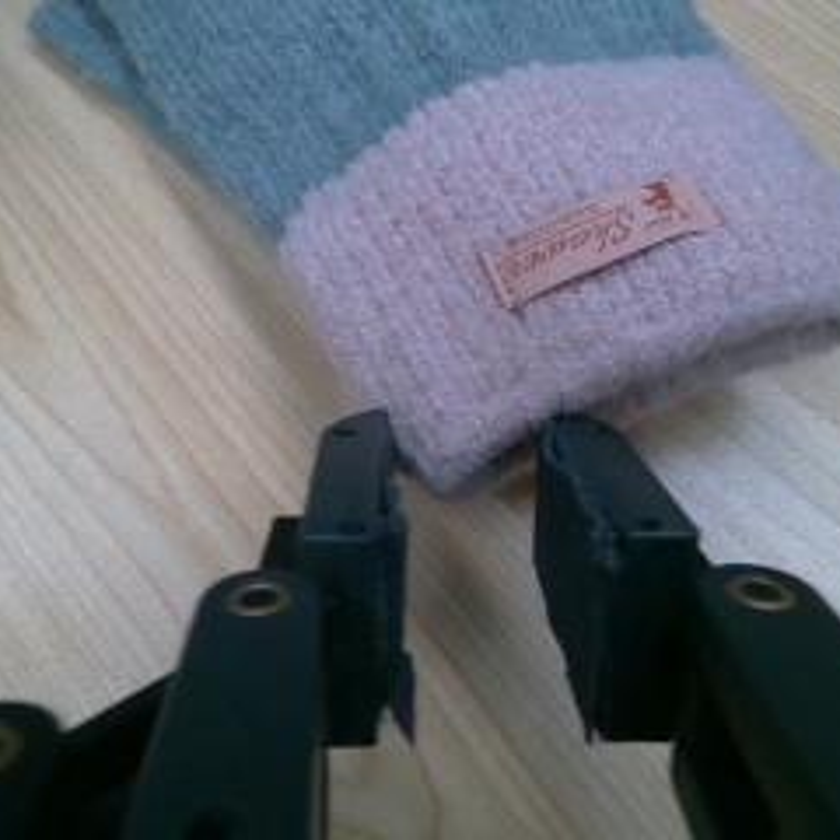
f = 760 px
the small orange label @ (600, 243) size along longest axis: 3.2 cm
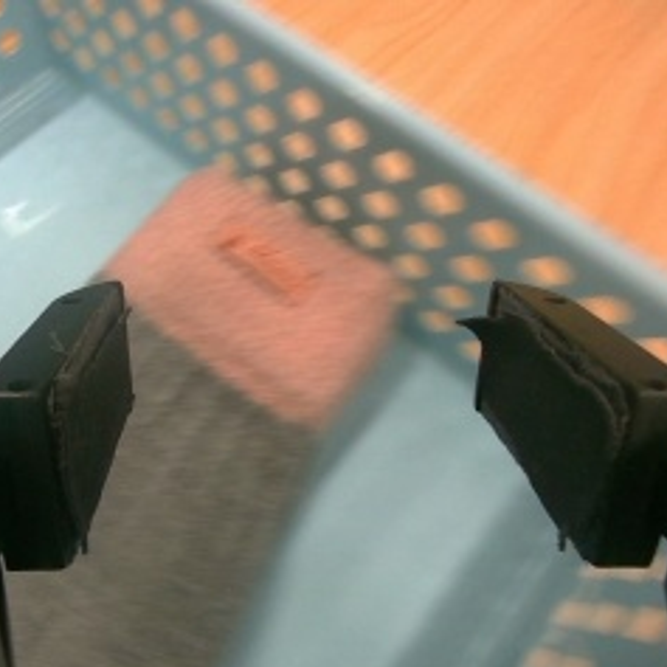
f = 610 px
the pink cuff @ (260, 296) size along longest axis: 7.2 cm
